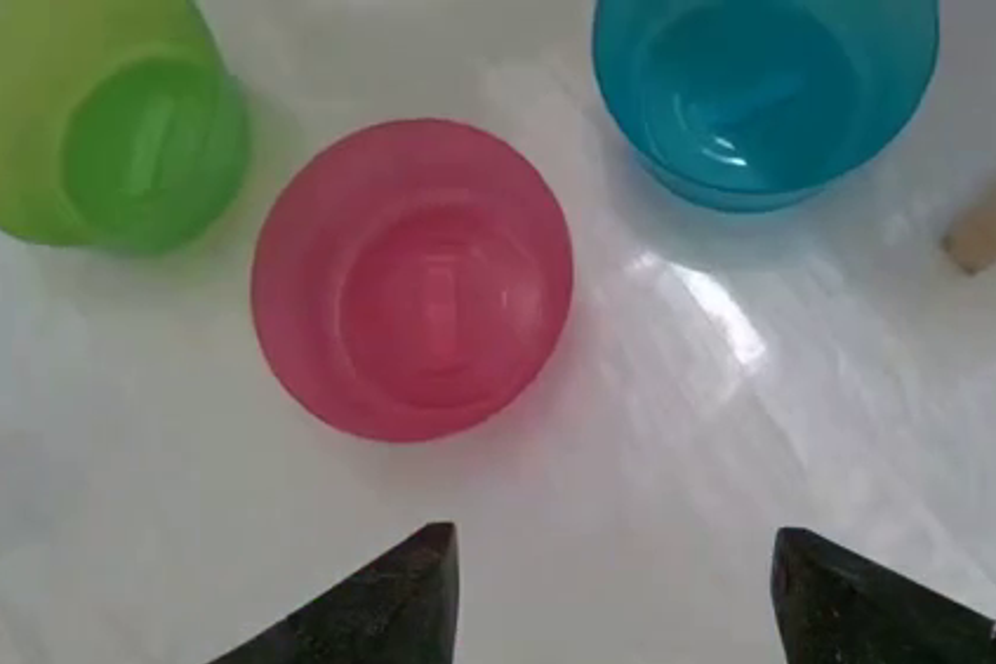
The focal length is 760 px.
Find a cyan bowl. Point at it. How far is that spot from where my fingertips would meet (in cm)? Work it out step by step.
Where the fingertips would meet: at (626, 558), depth ≈ 10.9 cm
Cyan bowl: at (761, 85), depth ≈ 31.3 cm
Ahead = object depth - fingertip depth = 31.3 - 10.9 = 20.4 cm
Right of the fingertips ≈ 7.6 cm
Down from the fingertips ≈ -16.0 cm
Distance = √(ahead² + right² + down²) = √(20.4² + 7.6² + (-16.0)²) = 27.0 cm
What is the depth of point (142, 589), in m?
0.34
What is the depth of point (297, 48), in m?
0.36
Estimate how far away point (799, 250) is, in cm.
31.9
